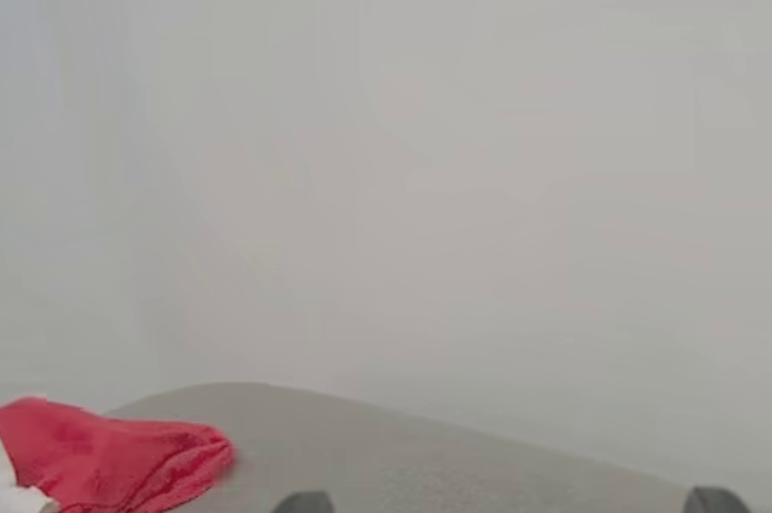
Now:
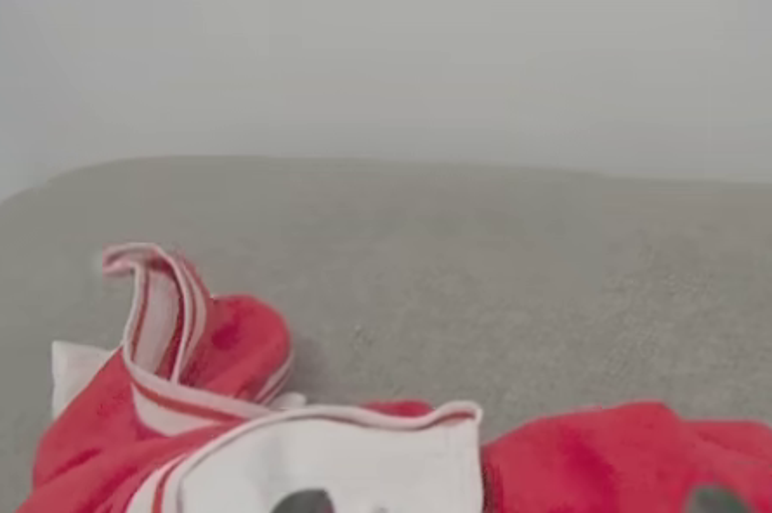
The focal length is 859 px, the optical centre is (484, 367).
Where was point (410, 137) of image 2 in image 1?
[567, 396]
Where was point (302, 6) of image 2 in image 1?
[486, 252]
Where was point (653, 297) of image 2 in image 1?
out of view
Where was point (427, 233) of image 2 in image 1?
out of view
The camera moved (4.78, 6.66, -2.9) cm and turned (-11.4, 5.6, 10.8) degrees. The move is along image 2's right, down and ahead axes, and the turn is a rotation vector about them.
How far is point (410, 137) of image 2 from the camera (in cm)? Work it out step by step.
Match in image 1: (567, 396)
Lens distortion: small
With the camera's turn undone = (567, 396) rotated by (11.4, -5.6, -10.8) degrees = (471, 217)
Disparity in y = 217 - 137 = 80 px
Pixels from centre = 217 - 367 = -150 px
Depth = (focal length * move down - pixels from centre * move ahead) / disparity = (859 * 6.66 - (-150) * (-2.9)) / 80 = (5720.94 - 435) / 80 = 5285.94 / 80 = 66.1 cm
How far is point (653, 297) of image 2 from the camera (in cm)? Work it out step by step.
Match in image 1: out of view, so can't triangulate
Depth by eye ~ 35.8 cm
